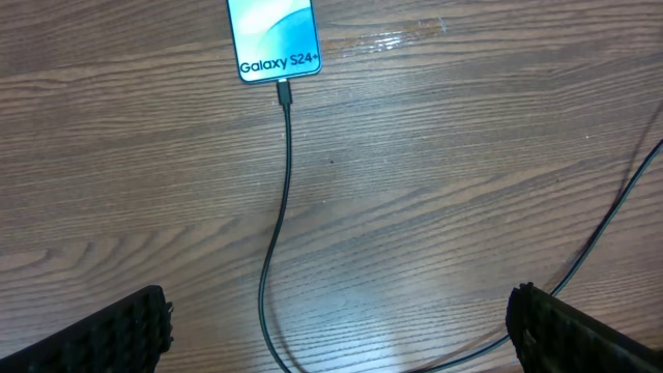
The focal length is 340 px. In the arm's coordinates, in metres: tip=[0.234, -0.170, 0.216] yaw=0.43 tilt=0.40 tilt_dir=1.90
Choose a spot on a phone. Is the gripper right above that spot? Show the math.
Phone: at (272, 24)
Spot straight below the gripper: (320, 208)
Error right in the image ≈ -0.043 m
Error up in the image ≈ 0.165 m
Image right, in the arm's axes = (cos(yaw), sin(yaw)) = (cos(0.43), sin(0.43)) = (0.909, 0.417)
Image up, in the arm's axes = (-sin(yaw), cos(yaw)) = (-0.417, 0.909)
Move = error right × image right + error up × image up = -0.043 × (0.909, 0.417) + 0.165 × (-0.417, 0.909) = (-0.108, 0.132) m
Goal = tip + move = (0.234, -0.170) + (-0.108, 0.132) = (0.126, -0.038) m
Distance to move = √((-0.108)² + 0.132²) = 0.171 m
Lined up (within 0.02 m)? 0.171 ≥ 0.02, so no
